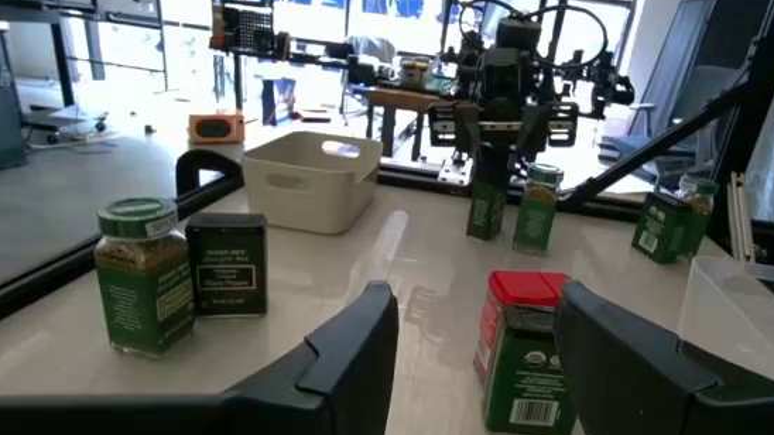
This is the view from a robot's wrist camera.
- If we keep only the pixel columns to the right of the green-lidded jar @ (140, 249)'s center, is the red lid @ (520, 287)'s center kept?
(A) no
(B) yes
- (B) yes
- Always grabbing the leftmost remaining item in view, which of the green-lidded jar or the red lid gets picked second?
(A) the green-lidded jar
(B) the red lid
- (B) the red lid
